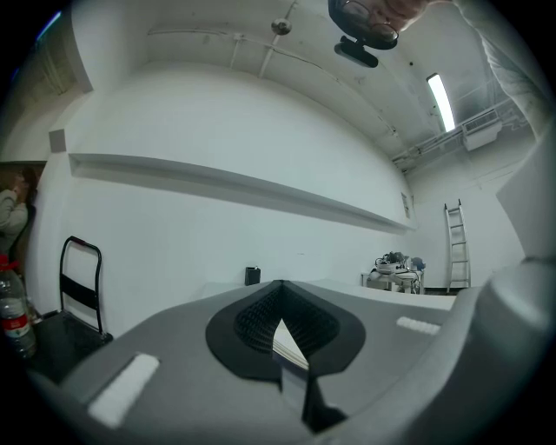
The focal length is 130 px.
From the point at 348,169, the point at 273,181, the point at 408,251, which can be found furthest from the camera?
the point at 408,251

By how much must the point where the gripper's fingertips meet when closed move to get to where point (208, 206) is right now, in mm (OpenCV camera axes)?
(-842, -234, 1128)

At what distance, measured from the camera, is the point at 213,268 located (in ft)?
3.677

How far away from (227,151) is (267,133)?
90.7 cm

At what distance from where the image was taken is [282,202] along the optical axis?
2090mm

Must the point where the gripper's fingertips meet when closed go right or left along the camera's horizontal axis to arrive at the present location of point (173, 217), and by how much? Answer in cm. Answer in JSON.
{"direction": "left", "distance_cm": 111.7}

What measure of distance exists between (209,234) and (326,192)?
2176 millimetres

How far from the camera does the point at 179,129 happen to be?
1458 millimetres

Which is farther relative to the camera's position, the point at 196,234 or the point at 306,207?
the point at 306,207

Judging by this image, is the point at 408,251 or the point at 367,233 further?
the point at 408,251

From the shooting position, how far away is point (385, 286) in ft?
8.329

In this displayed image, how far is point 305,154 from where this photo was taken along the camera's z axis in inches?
98.94

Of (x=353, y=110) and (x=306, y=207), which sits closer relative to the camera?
(x=306, y=207)

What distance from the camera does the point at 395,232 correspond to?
418.1 centimetres

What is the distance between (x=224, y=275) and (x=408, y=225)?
6.855m

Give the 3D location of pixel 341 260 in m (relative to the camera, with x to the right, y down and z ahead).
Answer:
(1.101, 0.754, 2.557)

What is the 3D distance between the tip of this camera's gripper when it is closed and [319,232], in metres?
2.339

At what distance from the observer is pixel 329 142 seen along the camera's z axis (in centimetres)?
303.0

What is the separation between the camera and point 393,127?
3841 mm

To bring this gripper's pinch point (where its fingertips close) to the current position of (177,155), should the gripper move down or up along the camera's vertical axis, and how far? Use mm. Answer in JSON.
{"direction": "up", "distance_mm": 1034}

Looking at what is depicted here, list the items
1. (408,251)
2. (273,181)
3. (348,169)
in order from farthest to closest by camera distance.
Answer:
(408,251)
(348,169)
(273,181)

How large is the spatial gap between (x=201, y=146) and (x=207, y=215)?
124.2 cm

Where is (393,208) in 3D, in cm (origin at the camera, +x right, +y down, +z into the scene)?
(379.5, -56.9, 403.0)

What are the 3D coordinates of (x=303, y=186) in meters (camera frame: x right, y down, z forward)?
(0.275, -0.672, 2.301)

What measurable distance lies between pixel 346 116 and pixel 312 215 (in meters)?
4.364

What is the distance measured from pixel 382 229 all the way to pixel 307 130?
3.614m

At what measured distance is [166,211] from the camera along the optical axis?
3.323 ft
